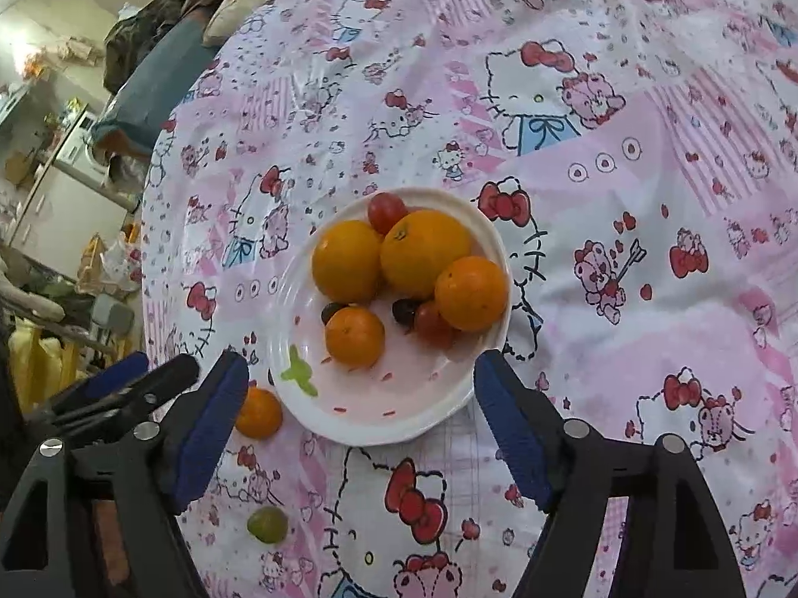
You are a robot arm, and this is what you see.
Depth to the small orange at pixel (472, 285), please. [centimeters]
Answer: 19.3 centimeters.
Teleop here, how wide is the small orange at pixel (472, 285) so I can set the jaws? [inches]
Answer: 1.6 inches.
